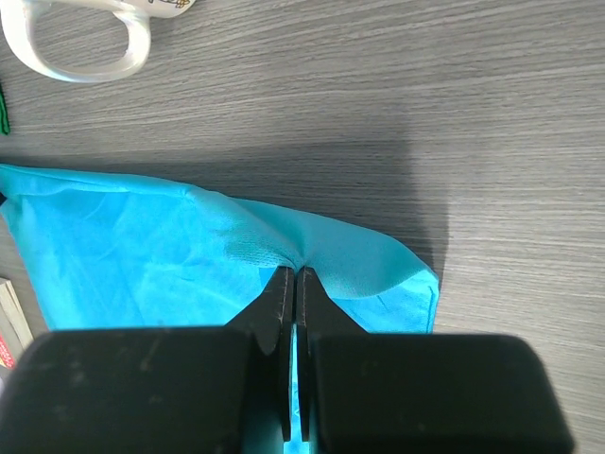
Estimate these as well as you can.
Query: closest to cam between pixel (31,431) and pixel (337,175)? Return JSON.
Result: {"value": "pixel (31,431)"}
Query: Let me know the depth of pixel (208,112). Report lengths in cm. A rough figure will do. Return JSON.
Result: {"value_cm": 28}
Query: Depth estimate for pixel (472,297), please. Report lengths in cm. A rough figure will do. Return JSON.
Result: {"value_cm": 25}
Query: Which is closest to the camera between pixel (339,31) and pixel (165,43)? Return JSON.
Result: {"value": "pixel (339,31)"}
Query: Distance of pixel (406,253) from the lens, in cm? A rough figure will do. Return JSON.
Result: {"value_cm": 24}
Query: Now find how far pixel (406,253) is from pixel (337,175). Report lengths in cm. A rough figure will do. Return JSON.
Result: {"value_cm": 7}
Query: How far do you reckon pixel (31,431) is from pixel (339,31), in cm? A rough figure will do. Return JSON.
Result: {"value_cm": 24}
